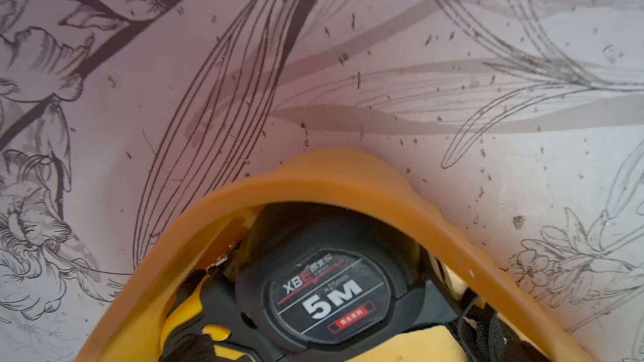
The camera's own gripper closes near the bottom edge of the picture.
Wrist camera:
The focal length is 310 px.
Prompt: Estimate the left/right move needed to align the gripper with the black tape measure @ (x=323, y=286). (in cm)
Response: 1.3 centimeters to the left.

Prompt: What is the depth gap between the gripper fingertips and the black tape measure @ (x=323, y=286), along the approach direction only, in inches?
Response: 0.6 inches.

